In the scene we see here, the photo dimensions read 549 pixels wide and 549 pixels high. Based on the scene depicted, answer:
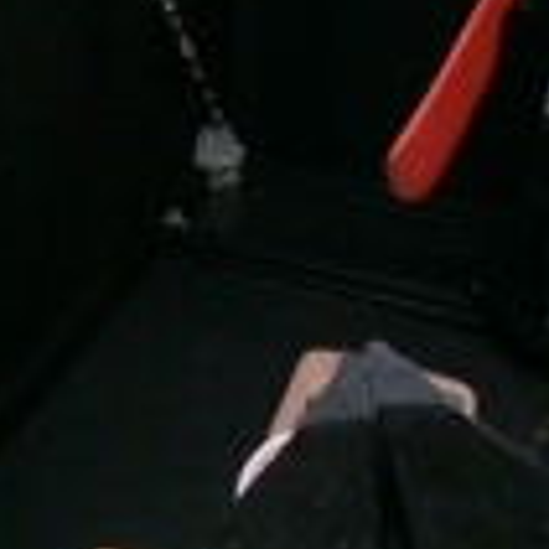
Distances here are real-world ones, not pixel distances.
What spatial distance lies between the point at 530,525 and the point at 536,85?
0.769 metres

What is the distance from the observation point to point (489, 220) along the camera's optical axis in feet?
2.730

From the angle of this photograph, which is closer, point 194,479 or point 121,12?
point 194,479

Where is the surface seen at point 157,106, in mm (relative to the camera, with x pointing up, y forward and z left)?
(122, 785, 111)

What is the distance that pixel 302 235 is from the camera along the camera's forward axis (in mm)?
797

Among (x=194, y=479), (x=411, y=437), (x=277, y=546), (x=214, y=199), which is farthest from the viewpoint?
(x=214, y=199)

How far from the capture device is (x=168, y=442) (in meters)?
0.585

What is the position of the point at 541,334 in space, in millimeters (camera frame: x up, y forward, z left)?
(-38, 654, -224)

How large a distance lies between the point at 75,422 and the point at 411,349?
0.273m

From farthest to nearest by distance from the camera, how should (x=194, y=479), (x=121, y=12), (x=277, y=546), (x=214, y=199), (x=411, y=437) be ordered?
(x=214, y=199)
(x=121, y=12)
(x=194, y=479)
(x=411, y=437)
(x=277, y=546)

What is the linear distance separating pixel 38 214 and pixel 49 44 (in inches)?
3.88

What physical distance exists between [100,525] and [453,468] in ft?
1.512

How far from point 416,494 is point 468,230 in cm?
74.4

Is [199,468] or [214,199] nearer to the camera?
[199,468]

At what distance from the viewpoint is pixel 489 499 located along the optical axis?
0.089 m

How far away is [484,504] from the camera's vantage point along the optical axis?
89 millimetres

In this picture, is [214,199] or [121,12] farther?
[214,199]

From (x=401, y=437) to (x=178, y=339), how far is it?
1.884 feet

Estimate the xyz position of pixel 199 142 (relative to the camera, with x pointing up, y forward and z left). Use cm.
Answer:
(10.7, 87.1, 7.9)

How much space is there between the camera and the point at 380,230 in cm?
81.2

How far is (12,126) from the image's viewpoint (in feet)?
1.965

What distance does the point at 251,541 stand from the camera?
86mm

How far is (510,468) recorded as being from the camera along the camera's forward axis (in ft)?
0.317
